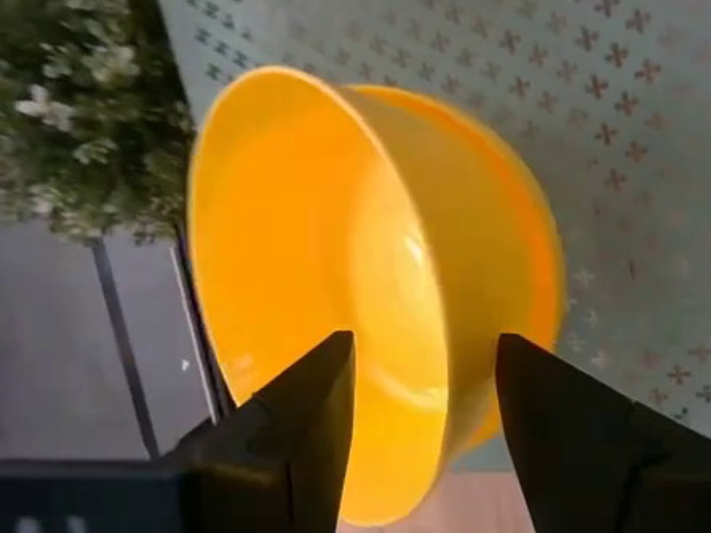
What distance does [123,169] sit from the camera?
0.896 ft

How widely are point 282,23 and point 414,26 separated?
6.0 cm

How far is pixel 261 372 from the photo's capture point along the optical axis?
176 millimetres

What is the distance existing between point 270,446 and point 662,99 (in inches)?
6.53

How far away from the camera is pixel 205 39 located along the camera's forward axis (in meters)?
0.24

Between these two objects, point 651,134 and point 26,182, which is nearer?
point 651,134

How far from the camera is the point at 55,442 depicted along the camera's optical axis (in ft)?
6.77

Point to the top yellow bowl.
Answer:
[384,283]

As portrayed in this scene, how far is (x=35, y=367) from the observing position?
6.560 ft

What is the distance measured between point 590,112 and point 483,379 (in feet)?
0.38

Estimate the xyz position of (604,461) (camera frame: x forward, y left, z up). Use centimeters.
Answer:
(6.3, -3.2, -2.5)

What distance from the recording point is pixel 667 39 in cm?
15.7

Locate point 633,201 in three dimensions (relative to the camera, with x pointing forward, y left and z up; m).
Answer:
(0.171, -0.096, 0.022)

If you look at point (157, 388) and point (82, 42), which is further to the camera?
point (157, 388)

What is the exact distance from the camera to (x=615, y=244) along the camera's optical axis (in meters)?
0.18

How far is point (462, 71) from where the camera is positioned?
190mm

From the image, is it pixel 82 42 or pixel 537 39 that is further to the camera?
pixel 82 42

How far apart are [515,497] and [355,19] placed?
352 mm
